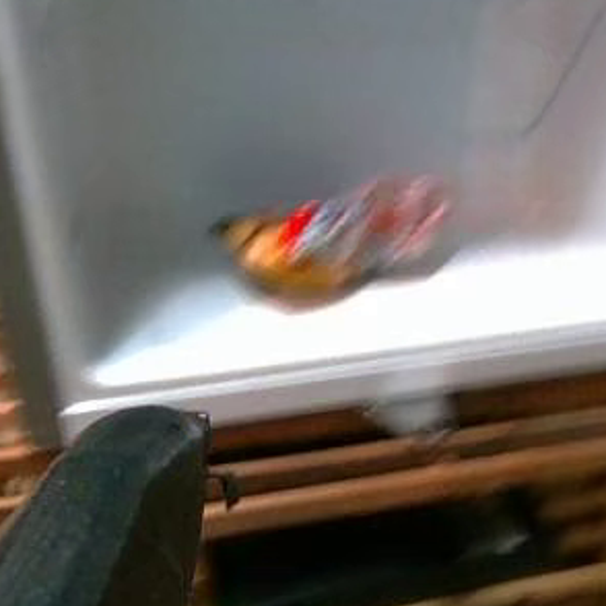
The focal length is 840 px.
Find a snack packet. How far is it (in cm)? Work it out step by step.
Position in the image: (330, 233)
Edge pixels: (239, 269), (449, 215)
Apparent span = sqrt((449 - 239)^2 + (269 - 215)^2) = 217 px
Real span: about 13.4 cm
Distance from the camera = focal length * real span / apparent span = 840 * 13.4 / 217 = 51.9 cm
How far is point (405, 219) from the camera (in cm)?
50.2
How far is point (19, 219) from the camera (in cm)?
36.3
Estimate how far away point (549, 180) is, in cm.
58.7
